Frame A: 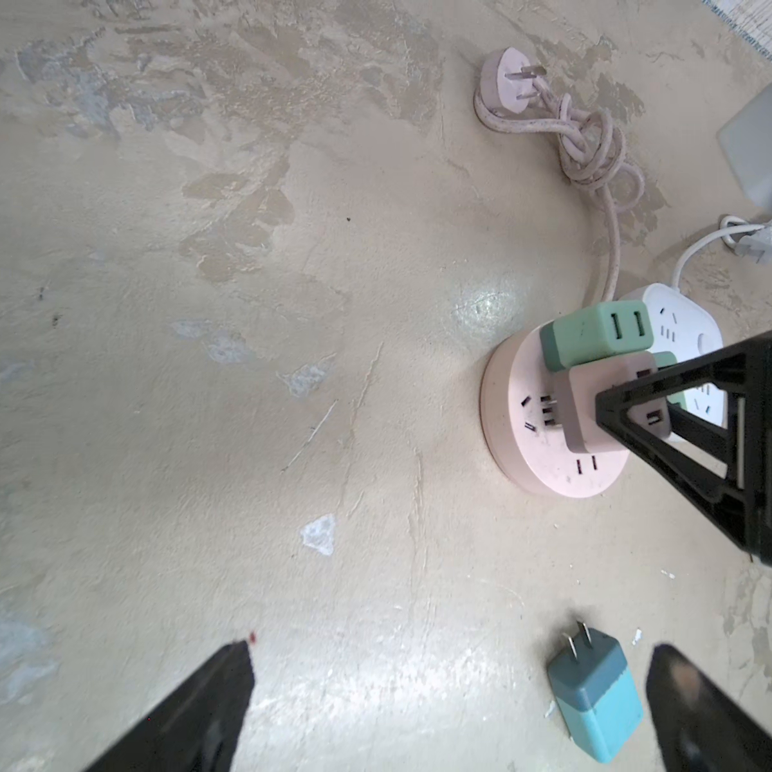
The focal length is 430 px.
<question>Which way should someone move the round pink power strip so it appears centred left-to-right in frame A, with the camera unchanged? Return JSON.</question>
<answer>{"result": "left"}</answer>
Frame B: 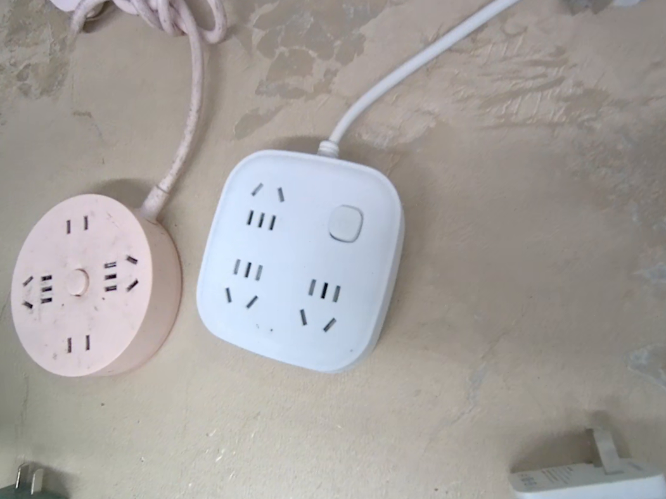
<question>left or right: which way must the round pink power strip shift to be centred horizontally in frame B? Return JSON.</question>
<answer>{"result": "right"}</answer>
